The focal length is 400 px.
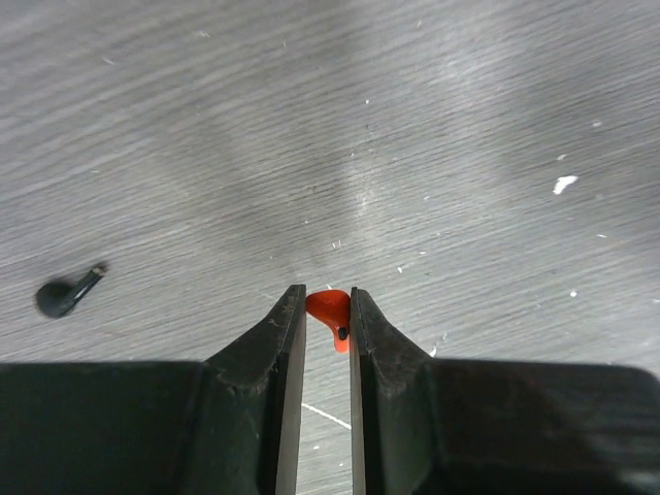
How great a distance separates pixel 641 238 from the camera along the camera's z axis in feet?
0.642

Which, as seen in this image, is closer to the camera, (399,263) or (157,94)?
(157,94)

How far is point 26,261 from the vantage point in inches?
6.91

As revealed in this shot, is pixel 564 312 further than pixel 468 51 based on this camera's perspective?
Yes

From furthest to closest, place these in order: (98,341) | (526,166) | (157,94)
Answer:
1. (98,341)
2. (526,166)
3. (157,94)

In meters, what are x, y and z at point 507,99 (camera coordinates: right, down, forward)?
(0.072, -0.060, 0.161)

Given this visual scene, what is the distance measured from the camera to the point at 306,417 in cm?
23.1

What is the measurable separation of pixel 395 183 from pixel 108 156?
11.7cm

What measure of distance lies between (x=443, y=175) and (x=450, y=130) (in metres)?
0.019

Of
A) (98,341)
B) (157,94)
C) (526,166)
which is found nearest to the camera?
(157,94)

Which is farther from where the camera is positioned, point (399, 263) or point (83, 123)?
point (399, 263)

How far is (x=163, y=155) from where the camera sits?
0.160 meters

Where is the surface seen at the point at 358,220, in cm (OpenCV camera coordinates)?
(1.2, -1.3, 17.9)

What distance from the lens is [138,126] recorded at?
0.155 meters

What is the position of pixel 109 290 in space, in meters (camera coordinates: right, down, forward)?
(-0.102, 0.019, 0.185)

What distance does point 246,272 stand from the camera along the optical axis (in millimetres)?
187

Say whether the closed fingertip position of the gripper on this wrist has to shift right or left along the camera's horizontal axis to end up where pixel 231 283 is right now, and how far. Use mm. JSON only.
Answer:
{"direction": "left", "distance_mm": 44}

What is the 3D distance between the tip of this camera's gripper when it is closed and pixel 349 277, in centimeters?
4.4

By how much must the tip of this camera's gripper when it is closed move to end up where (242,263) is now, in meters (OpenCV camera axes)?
(-0.038, -0.010, 0.035)

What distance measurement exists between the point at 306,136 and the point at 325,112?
12 millimetres

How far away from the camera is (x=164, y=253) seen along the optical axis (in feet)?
0.587

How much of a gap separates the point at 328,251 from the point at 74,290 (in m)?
0.113

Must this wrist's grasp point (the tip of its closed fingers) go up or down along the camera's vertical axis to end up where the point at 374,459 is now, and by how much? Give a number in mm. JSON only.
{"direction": "down", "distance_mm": 18}

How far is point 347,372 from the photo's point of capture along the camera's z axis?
218 millimetres

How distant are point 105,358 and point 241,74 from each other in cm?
15.3

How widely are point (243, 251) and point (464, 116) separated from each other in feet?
0.360

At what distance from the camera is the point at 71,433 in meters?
0.031
